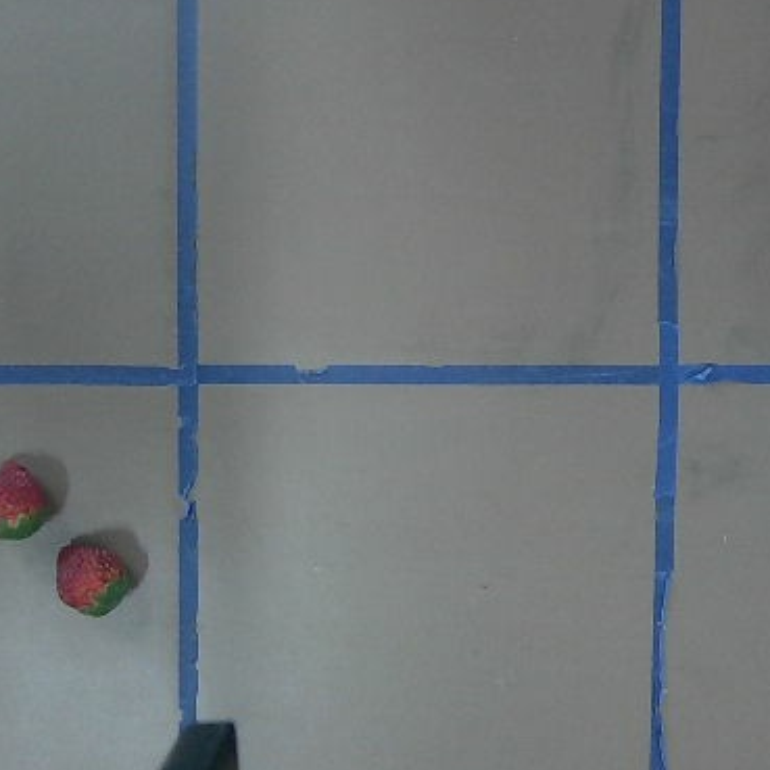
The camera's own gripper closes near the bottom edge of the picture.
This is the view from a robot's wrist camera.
How much farther forward along the tool axis is the strawberry at (x=13, y=506) than the fingertips? Give it in millimetres. A rough figure will do. Reply in plain English. 294 mm forward.
side-to-side offset of the strawberry at (x=13, y=506) from fingertips
Give it in millimetres. A rough figure will do. Reply in plain English. Looks like 224 mm to the left.
